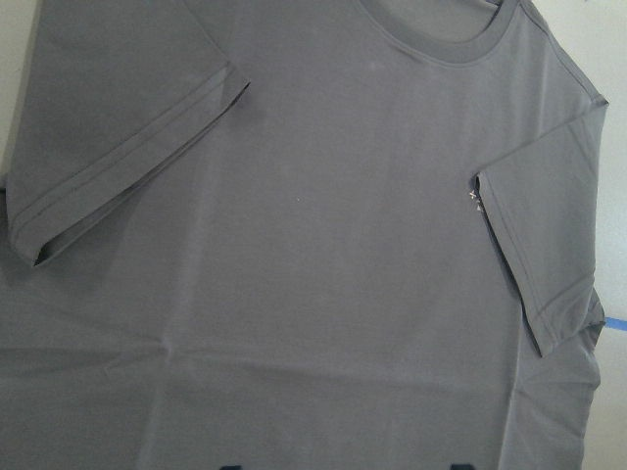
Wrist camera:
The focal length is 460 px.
Which one's further back, the point at (594, 410) or the point at (425, 123)?
A) the point at (594, 410) B) the point at (425, 123)
Answer:
A
Say the depth of the point at (418, 173).
A) 361 mm B) 236 mm C) 155 mm D) 550 mm
Answer:
A
If I'm looking through this camera, how far away is the point at (63, 131)?
A) 393 mm B) 253 mm C) 163 mm
Answer:
B
Depth of the point at (543, 222) from the viewer?
A) 228 mm B) 1376 mm C) 415 mm D) 755 mm
Answer:
C
In this picture, how far from the camera is the point at (564, 148)?
A) 299 mm B) 437 mm C) 935 mm D) 639 mm
Answer:
B
I need to know: is the point at (293, 44) over 500 mm from the camera?
A) No B) Yes
Answer:
A
